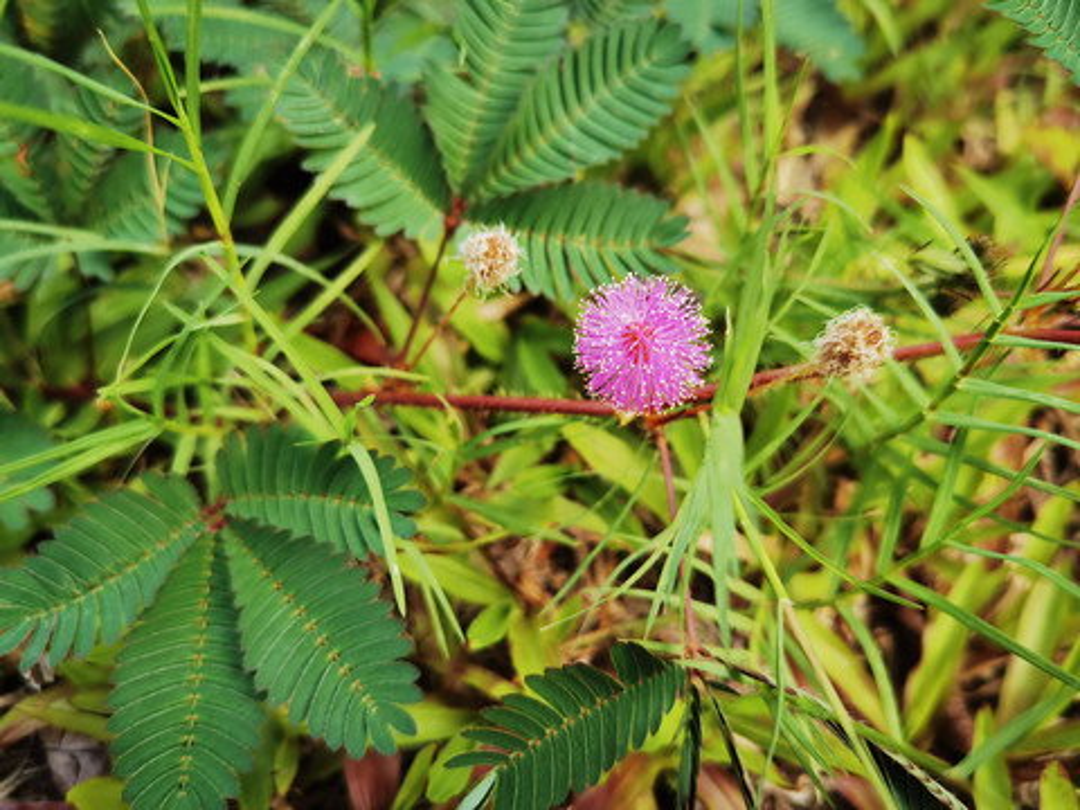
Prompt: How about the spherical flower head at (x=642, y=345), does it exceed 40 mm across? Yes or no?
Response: no

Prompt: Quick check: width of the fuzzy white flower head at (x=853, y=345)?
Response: approx. 9 mm

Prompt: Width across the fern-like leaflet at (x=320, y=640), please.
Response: approx. 19 mm

